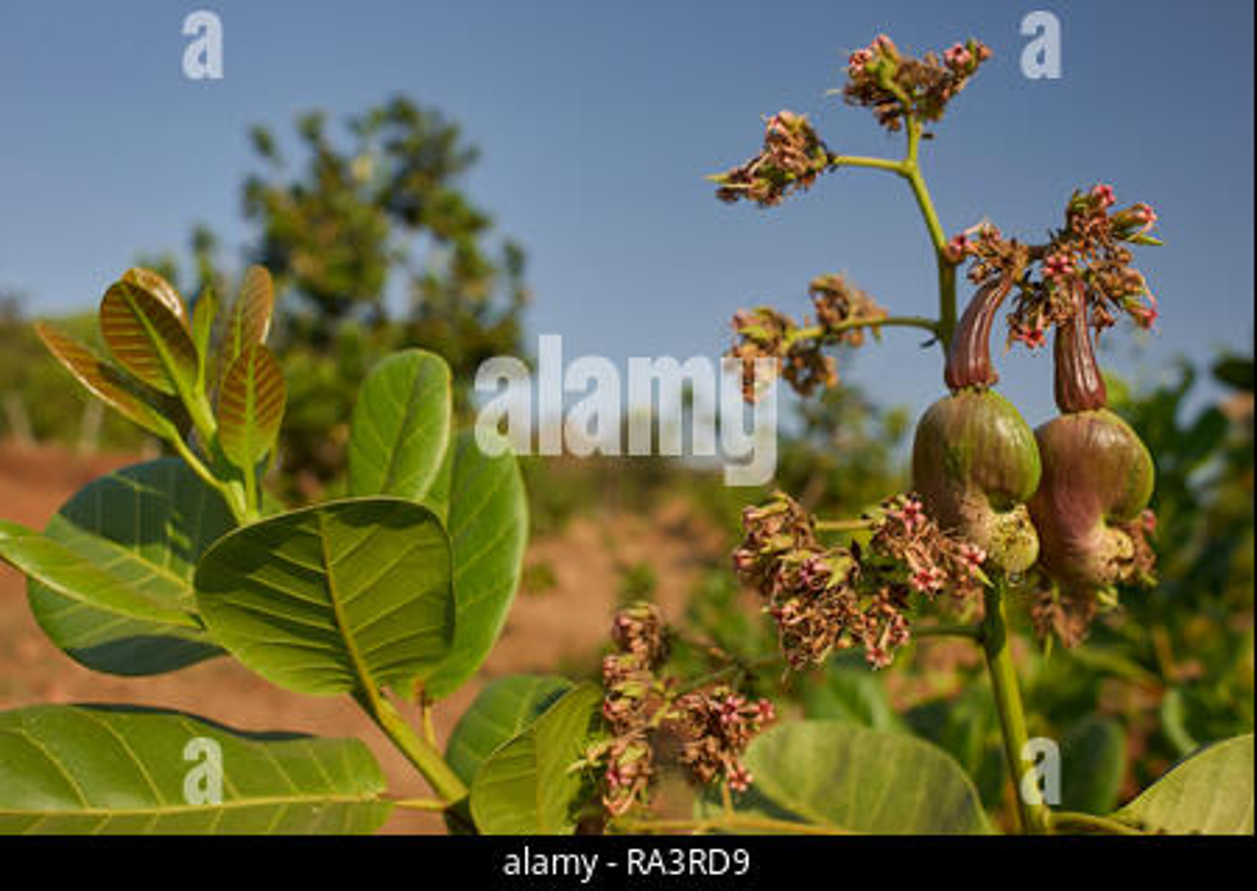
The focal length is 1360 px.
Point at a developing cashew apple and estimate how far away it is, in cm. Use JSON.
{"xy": [979, 448], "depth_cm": 28.8}
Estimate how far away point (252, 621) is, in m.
0.309
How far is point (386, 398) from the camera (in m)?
0.366
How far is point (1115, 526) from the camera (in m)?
0.313
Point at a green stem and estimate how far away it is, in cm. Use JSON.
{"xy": [1009, 705], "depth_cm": 32.5}
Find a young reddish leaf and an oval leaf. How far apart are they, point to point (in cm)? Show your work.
Young reddish leaf: pixel (113, 384), depth ≈ 33.2 cm
Oval leaf: pixel (856, 783), depth ≈ 37.9 cm
Offset in the image plane ≈ 21.9 cm
Depth offset = 37.9 − 33.2 = 4.7 cm
Total distance = √(offset in the image plane² + depth offset²) = √(21.9² + 4.7²) = 22.4 cm
